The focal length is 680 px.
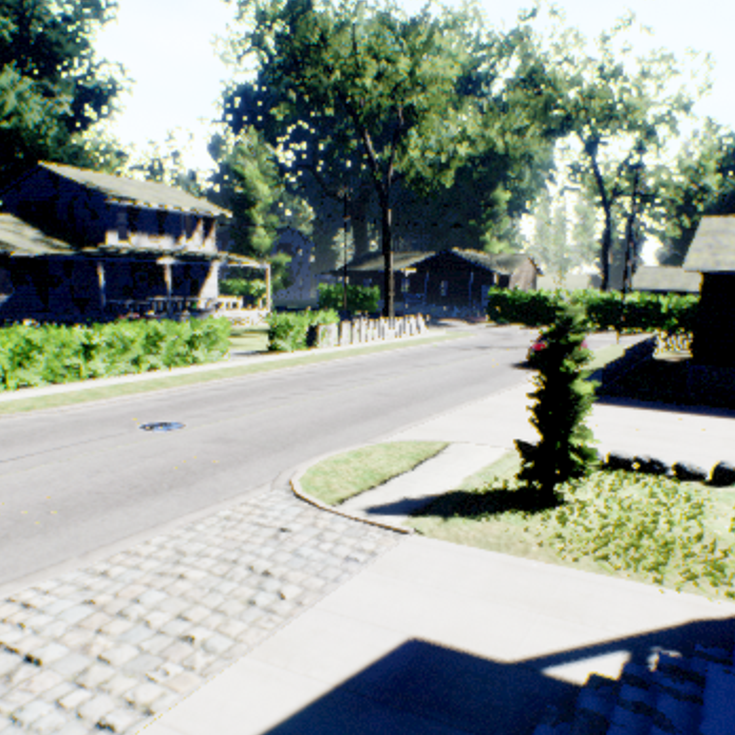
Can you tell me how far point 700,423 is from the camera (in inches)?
768

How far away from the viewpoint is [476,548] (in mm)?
9866

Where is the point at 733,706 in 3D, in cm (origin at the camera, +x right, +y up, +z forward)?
(257, -237, 431)

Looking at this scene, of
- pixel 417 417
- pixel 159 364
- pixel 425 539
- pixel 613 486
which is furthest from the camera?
pixel 159 364

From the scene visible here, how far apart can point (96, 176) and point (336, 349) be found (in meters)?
25.1

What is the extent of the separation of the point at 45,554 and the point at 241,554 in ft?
8.90

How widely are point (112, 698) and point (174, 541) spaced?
12.6ft

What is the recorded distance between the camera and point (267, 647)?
7.04 metres

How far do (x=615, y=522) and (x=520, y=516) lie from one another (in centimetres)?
159

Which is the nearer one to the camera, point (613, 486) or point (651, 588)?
point (651, 588)

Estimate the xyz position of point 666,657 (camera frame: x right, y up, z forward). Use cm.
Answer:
(278, -270, 581)

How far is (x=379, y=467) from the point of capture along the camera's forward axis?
543 inches

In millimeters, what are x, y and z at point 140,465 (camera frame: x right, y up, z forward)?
(-4602, -2088, 13933)

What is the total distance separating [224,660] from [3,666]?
2.13 m

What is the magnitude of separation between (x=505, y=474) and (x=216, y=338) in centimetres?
1884

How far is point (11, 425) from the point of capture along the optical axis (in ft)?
56.8

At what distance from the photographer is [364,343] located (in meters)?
39.9

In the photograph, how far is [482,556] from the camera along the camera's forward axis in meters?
9.55

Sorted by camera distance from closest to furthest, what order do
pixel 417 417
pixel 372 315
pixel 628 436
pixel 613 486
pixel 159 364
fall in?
pixel 613 486
pixel 628 436
pixel 417 417
pixel 159 364
pixel 372 315

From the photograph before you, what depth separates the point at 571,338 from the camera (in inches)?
463

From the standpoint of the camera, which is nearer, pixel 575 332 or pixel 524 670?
pixel 524 670

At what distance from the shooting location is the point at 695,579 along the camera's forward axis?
28.9ft

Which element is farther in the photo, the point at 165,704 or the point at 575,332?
the point at 575,332
